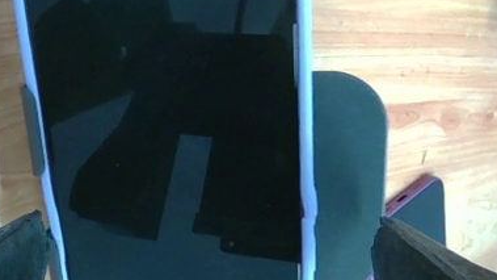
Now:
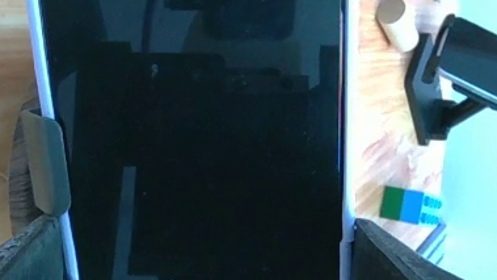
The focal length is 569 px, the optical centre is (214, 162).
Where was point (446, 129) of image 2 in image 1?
out of view
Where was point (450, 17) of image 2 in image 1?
out of view
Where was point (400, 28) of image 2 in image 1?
out of view
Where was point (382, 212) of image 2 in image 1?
out of view
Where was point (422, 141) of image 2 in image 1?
out of view
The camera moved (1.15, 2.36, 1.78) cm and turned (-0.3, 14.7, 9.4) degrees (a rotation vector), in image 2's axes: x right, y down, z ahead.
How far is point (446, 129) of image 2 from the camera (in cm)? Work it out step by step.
Match in image 1: out of view, so can't triangulate
Estimated depth ≈ 61.6 cm
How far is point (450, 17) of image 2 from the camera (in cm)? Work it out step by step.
Match in image 1: out of view, so can't triangulate
Estimated depth ≈ 54.5 cm
